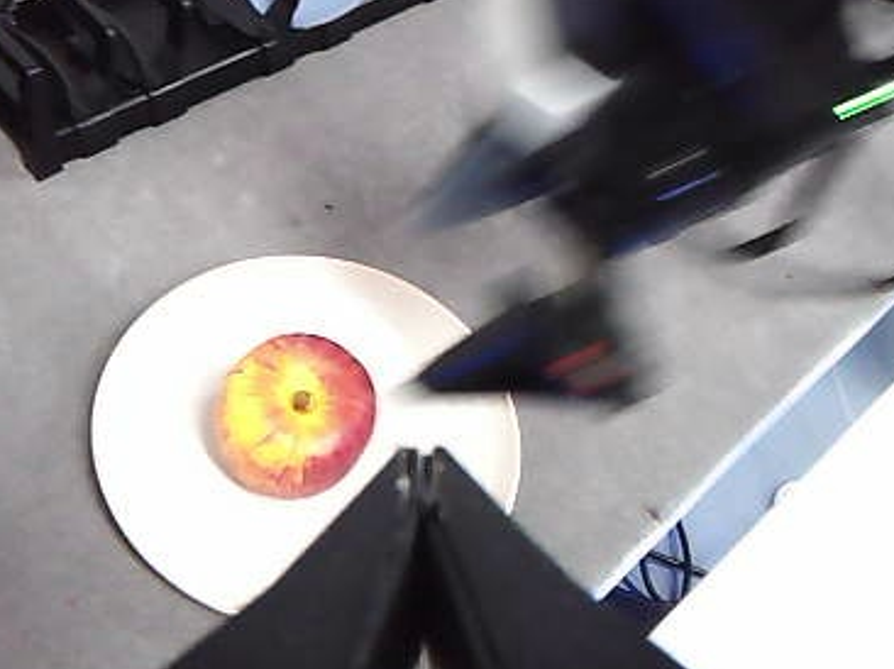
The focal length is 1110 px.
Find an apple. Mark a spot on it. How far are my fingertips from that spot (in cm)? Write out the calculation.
Where the fingertips would meet: at (430, 526), depth ≈ 12.3 cm
Apple: at (296, 404), depth ≈ 47.5 cm
Ahead = object depth - fingertip depth = 47.5 - 12.3 = 35.2 cm
Right of the fingertips ≈ -5.4 cm
Down from the fingertips ≈ 3.2 cm
Total distance = √(ahead² + right² + down²) = √(35.2² + (-5.4)² + 3.2²) = 35.8 cm
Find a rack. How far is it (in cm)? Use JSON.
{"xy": [113, 50], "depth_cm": 59.8}
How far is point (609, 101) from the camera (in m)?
0.334
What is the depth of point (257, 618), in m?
0.090
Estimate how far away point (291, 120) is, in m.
0.674
